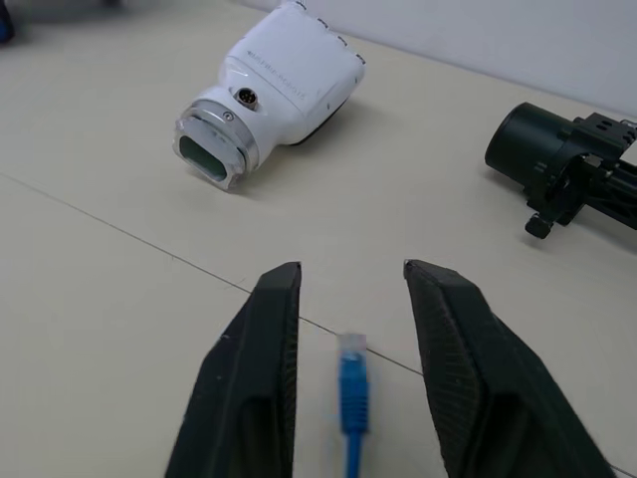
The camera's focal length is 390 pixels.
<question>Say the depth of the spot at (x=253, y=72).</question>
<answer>About 0.243 meters</answer>
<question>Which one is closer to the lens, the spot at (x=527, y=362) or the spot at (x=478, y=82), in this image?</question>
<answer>The spot at (x=527, y=362)</answer>
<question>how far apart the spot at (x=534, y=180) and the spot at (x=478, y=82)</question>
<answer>About 0.213 meters</answer>
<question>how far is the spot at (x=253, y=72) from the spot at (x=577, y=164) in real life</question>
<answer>About 0.202 meters</answer>
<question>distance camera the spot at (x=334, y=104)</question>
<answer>About 0.276 meters</answer>
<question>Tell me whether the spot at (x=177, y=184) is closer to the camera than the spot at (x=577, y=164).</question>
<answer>No</answer>
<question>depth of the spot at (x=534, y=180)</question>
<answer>About 0.245 meters</answer>
